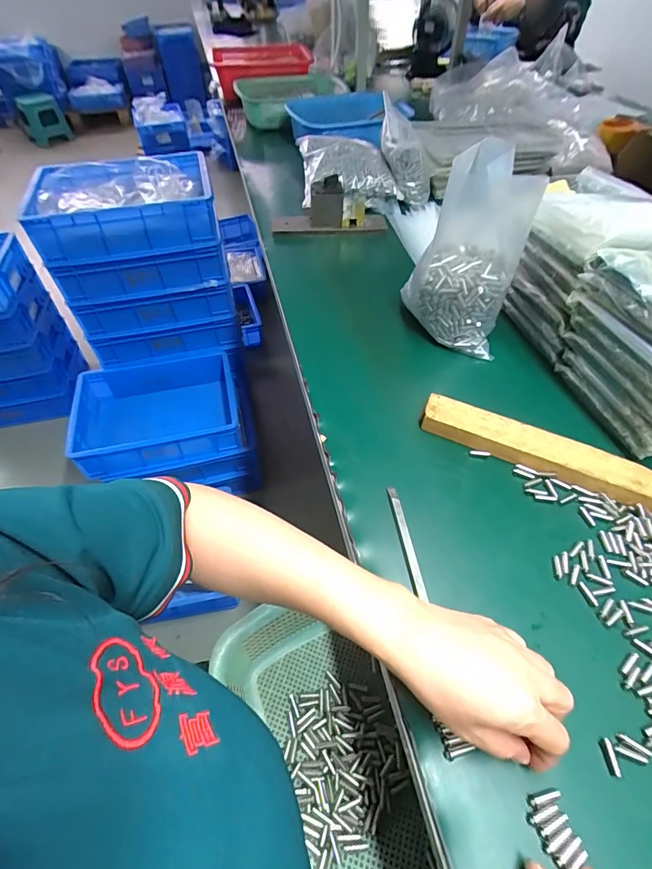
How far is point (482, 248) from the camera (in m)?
0.475
